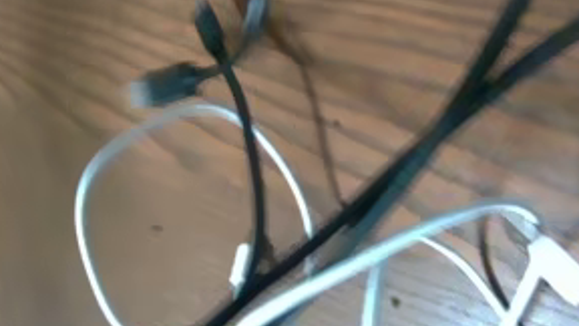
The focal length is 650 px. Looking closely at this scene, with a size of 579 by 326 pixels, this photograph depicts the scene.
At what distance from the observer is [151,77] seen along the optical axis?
1.099 ft

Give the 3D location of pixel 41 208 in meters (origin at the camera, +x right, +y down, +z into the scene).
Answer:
(-0.162, 0.030, 0.417)

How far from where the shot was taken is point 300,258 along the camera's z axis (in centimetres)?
28.5

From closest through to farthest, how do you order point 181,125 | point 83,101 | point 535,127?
point 535,127
point 181,125
point 83,101

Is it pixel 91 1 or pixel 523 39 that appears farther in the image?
pixel 91 1

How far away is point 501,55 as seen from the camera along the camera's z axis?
0.744 feet

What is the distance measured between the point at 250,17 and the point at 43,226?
8.50 inches

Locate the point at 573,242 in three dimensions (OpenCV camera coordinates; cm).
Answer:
(9.1, 2.6, 21.5)

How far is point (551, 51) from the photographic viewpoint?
0.216m

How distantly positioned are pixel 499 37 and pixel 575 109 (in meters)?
0.035

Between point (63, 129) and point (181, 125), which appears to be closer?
point (181, 125)

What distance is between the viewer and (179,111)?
0.330 metres

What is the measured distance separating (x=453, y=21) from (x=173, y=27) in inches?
5.95

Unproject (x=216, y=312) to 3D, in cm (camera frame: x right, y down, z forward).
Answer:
(-3.6, 7.4, 31.9)

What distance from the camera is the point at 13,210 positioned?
442 mm

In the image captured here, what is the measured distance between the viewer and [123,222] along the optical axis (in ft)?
1.191

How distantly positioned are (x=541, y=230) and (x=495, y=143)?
3.3 centimetres

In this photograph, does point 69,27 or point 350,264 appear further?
point 69,27

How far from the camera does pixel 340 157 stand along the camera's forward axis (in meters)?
0.270

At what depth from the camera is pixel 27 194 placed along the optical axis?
427 mm

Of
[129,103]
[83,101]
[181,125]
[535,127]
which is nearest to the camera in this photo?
[535,127]

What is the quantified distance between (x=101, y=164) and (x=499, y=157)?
0.760 feet

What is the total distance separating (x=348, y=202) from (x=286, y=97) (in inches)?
2.13
